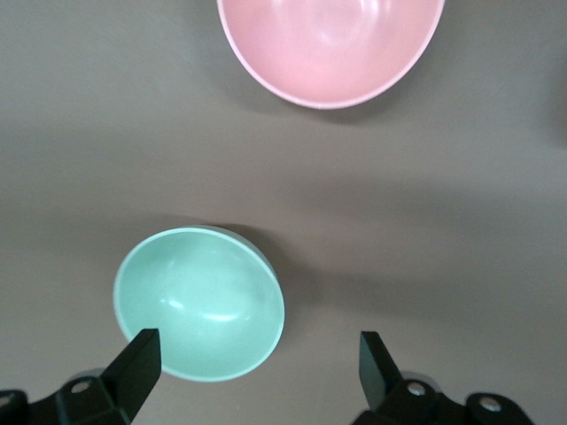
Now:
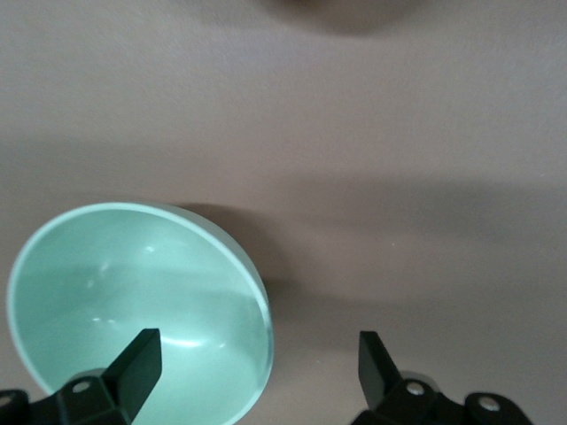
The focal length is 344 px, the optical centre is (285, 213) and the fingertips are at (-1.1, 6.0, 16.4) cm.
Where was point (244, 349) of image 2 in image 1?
[262, 321]
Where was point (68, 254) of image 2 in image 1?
[149, 261]
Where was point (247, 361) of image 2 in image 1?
[263, 329]
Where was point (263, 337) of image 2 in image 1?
[277, 312]
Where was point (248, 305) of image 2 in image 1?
[266, 291]
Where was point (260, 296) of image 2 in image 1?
[276, 283]
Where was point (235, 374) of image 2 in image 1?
[254, 338]
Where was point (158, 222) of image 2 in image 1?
[208, 237]
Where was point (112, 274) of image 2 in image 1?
[174, 272]
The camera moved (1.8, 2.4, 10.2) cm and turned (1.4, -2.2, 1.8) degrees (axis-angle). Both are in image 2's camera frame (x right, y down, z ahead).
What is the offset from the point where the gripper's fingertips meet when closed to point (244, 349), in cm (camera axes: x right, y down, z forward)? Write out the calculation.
In image 1: (262, 321)
Lens distortion: small
Corrected for the turn = (262, 321) rotated by (-1.4, 2.2, -1.8) degrees = (279, 331)
Shift in x = 279 - 244 = 35 px
Pixels from centre = 279 - 285 = -6 px
Depth = (focal length · move right - pixels from centre · move ahead) / shift = (344 · 1.8 - (-6) · 10.2) / 35 = (619.2 - (-61.2)) / 35 = 680.4 / 35 = 19.4 cm
Right of the camera = (x - centre x) · depth / focal length = (244 - 285) · 19.4 / 344 = -2.3 cm
Down from the camera = (y - centre y) · depth / focal length = (349 - 213) · 19.4 / 344 = 7.7 cm
From the fingertips = (right, down, depth) - fingertips = (-2.3, 7.7, 19.4) - (-1.1, 6.0, 16.4) = (-1.2, 1.7, 3.0) cm
Would the fingertips close on that exact spot? no
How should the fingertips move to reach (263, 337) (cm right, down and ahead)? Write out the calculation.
In image 1: (277, 312)
Lens distortion: small
Corrected for the turn = (277, 312) rotated by (-1.4, 2.2, -1.8) degrees = (293, 321)
Shift in x = 293 - 263 = 30 px
Pixels from centre = 293 - 285 = 8 px
Depth = (focal length · move right - pixels from centre · move ahead) / shift = (344 · 1.8 - 8 · 10.2) / 30 = (619.2 - 81.6) / 30 = 537.6 / 30 = 17.9 cm
Right of the camera = (x - centre x) · depth / focal length = (263 - 285) · 17.9 / 344 = -1.1 cm
Down from the camera = (y - centre y) · depth / focal length = (337 - 213) · 17.9 / 344 = 6.5 cm
From the fingertips = (right, down, depth) - fingertips = (-1.1, 6.5, 17.9) - (-1.1, 6.0, 16.4) = (0.0, 0.5, 1.5) cm
Would the fingertips close on that exact spot? maybe
